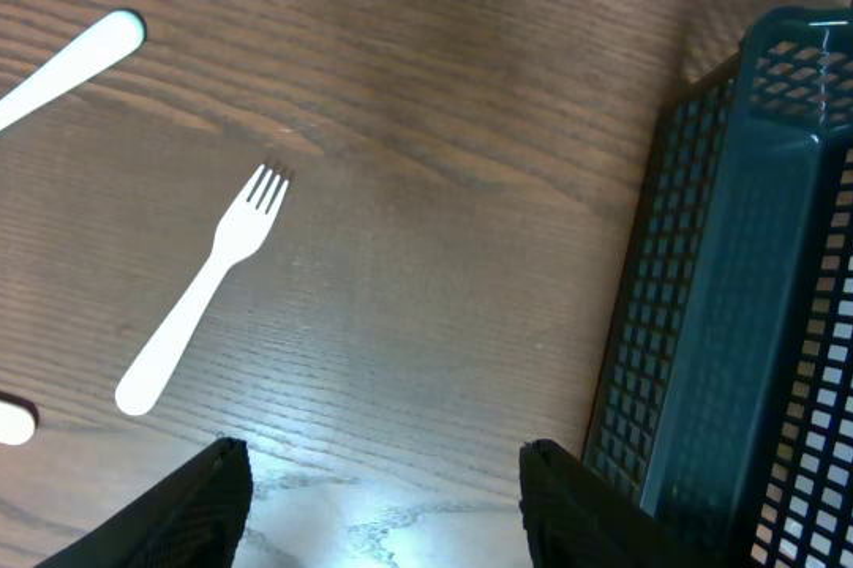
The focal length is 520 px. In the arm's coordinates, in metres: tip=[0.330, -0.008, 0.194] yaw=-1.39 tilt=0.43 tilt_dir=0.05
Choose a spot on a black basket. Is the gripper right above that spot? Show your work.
Black basket: pixel (733, 442)
Where the gripper would land: (354, 332)
Error right in the image ≈ 0.230 m
Error up in the image ≈ -0.067 m
Image right, in the arm's axes = (cos(yaw), sin(yaw)) = (cos(-1.39), sin(-1.39)) = (0.180, -0.984)
Image up, in the arm's axes = (-sin(yaw), cos(yaw)) = (0.984, 0.180)
Move = error right × image right + error up × image up = 0.230 × (0.180, -0.984) + (-0.067) × (0.984, 0.180) = (-0.025, -0.238) m
Target = tip + move = (0.330, -0.008) + (-0.025, -0.238) = (0.305, -0.246) m
Length of the move = √((-0.025)² + (-0.238)²) = 0.239 m
Lined up (within 0.02 m)? 0.239 ≥ 0.02, so no
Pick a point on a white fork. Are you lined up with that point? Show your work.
White fork: pixel (245, 223)
Where the gripper would land: (354, 332)
Error right in the image ≈ -0.063 m
Error up in the image ≈ 0.062 m
Image right, in the arm's axes = (cos(yaw), sin(yaw)) = (cos(-1.39), sin(-1.39)) = (0.180, -0.984)
Image up, in the arm's axes = (-sin(yaw), cos(yaw)) = (0.984, 0.180)
Move = error right × image right + error up × image up = -0.063 × (0.180, -0.984) + 0.062 × (0.984, 0.180) = (0.050, 0.073) m
Target = tip + move = (0.330, -0.008) + (0.050, 0.073) = (0.380, 0.065) m
Length of the move = √(0.050² + 0.073²) = 0.088 m
Lined up (within 0.02 m)? 0.088 ≥ 0.02, so no
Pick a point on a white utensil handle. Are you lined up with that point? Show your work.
White utensil handle: pixel (147, 376)
Where the gripper would land: (354, 332)
Error right in the image ≈ -0.120 m
Error up in the image ≈ -0.026 m
Image right, in the arm's axes = (cos(yaw), sin(yaw)) = (cos(-1.39), sin(-1.39)) = (0.180, -0.984)
Image up, in the arm's axes = (-sin(yaw), cos(yaw)) = (0.984, 0.180)
Move = error right × image right + error up × image up = -0.120 × (0.180, -0.984) + (-0.026) × (0.984, 0.180) = (-0.047, 0.113) m
Target = tip + move = (0.330, -0.008) + (-0.047, 0.113) = (0.283, 0.105) m
Length of the move = √((-0.047)² + 0.113²) = 0.122 m
Lined up (within 0.02 m)? 0.122 ≥ 0.02, so no
